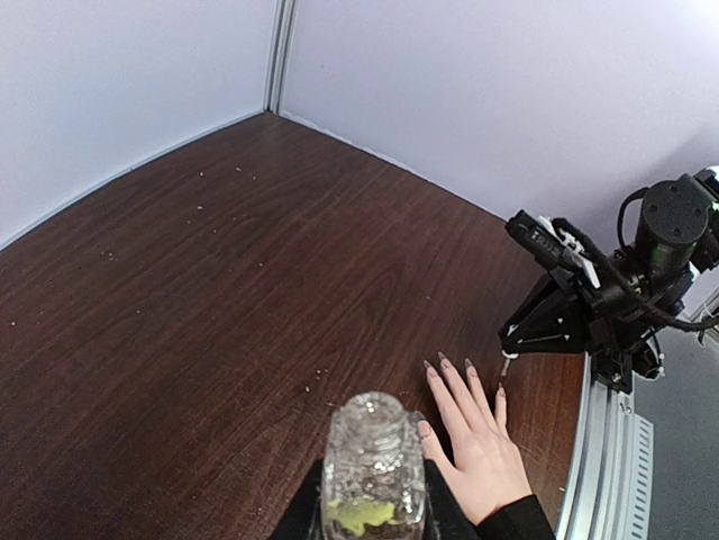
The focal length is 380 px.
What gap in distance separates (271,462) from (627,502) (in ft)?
1.227

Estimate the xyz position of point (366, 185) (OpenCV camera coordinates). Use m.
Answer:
(-0.004, -0.156, 0.595)

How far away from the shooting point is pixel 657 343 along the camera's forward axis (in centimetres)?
48.7

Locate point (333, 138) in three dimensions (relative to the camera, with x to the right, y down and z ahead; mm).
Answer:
(-69, -273, 687)

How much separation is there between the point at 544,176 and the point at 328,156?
1.240ft

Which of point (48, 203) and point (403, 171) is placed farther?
point (403, 171)

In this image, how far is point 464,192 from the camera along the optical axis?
68.6 centimetres

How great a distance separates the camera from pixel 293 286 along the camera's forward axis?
1.355 ft

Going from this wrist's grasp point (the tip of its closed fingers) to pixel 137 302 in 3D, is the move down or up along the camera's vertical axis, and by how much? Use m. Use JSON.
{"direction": "up", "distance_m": 0.032}

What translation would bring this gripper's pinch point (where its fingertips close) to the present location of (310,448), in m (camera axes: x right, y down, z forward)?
(-0.050, 0.086, 0.200)

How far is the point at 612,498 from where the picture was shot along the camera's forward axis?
0.987 ft

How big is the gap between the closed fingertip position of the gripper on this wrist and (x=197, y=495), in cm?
22.9

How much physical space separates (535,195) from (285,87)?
1.835 feet

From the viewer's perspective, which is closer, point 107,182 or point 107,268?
point 107,268

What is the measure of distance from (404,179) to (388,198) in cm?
8.2

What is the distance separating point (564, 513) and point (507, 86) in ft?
1.979

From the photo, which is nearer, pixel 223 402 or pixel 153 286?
pixel 223 402

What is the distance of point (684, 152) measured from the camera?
1.439ft

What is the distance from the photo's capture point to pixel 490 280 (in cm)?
49.9

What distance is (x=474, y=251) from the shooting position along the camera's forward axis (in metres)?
0.538

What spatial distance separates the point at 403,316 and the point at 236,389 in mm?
198

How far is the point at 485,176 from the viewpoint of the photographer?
0.646 metres

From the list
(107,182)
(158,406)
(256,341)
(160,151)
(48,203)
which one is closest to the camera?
(158,406)

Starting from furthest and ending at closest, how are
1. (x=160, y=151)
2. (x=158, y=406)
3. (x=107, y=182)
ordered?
(x=160, y=151) → (x=107, y=182) → (x=158, y=406)

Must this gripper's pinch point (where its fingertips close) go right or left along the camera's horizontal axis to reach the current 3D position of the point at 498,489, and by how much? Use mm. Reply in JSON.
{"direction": "right", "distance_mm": 104}

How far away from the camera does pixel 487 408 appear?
337mm

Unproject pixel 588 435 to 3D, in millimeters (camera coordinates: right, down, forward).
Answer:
(247, 174, 355)
